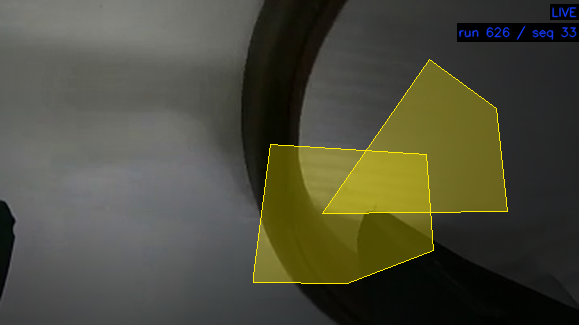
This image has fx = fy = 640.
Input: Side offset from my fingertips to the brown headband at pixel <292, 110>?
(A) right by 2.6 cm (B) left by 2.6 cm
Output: A
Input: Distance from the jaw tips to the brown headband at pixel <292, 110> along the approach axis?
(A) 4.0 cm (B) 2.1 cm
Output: B
